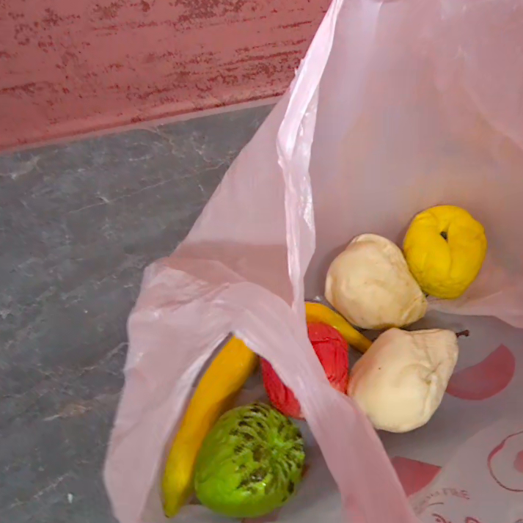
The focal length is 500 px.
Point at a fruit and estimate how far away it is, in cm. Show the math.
Pixel: (371, 282)
Edge pixels: (333, 306), (408, 267)
Size in the image = sqrt((408 - 333)^2 + (306 - 267)^2) = 85 px
True size: about 6.8 cm
Depth = focal length * true size / size in the image = 500 * 6.8 / 85 = 40.0 cm
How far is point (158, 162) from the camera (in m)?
0.538
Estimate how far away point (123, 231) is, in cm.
49.5
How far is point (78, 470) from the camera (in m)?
0.382
